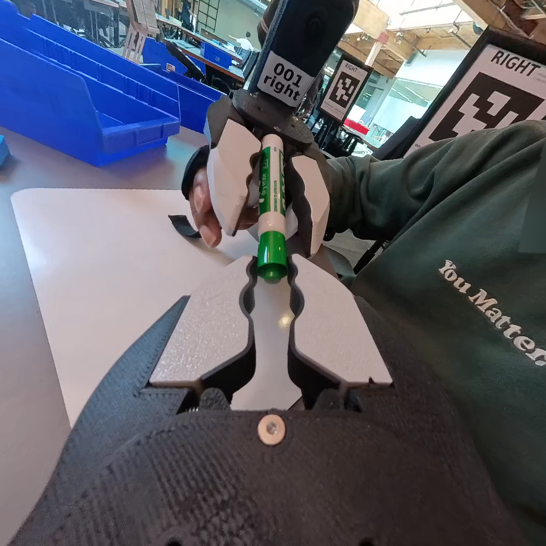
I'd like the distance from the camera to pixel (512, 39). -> 19.8 in
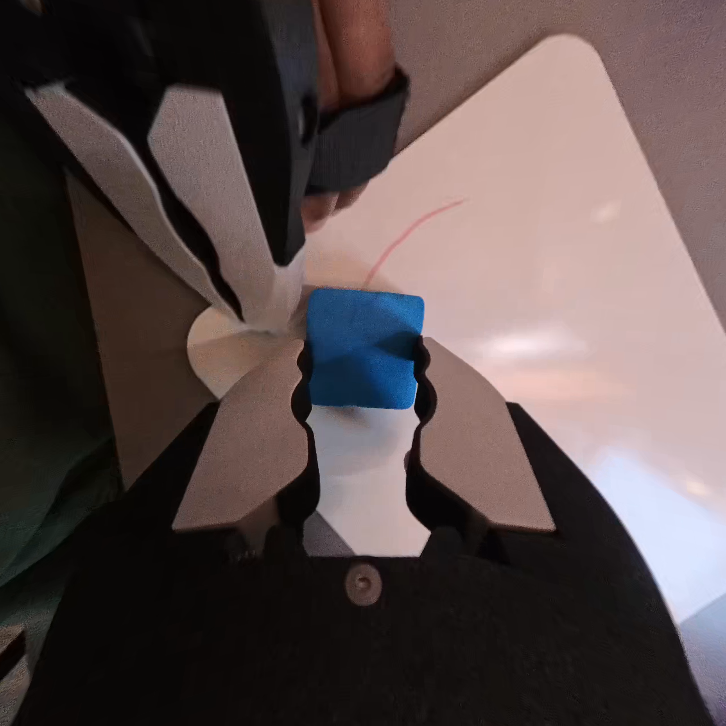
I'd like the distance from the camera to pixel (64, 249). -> 5.6 in
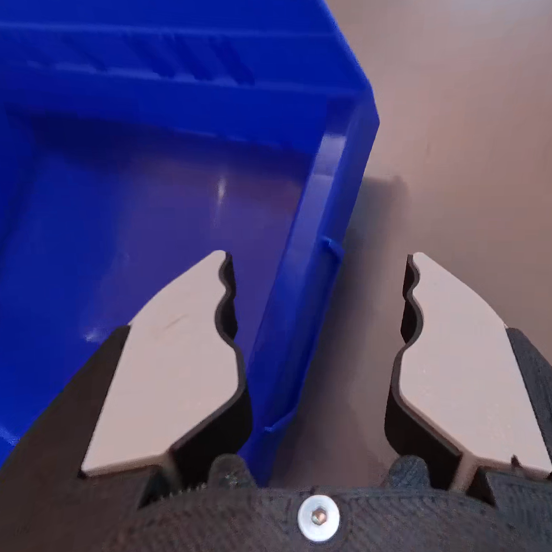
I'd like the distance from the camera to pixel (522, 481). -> 2.1 in
